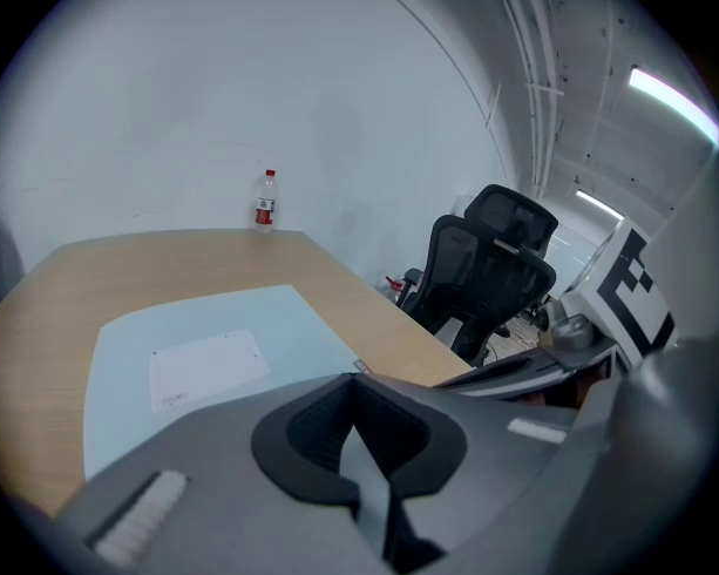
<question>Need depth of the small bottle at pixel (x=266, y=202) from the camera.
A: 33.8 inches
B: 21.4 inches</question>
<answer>B</answer>
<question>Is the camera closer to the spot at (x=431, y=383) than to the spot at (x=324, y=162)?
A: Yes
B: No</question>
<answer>A</answer>
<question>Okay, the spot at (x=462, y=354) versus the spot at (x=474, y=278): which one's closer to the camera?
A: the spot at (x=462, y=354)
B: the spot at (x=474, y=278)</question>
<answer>B</answer>
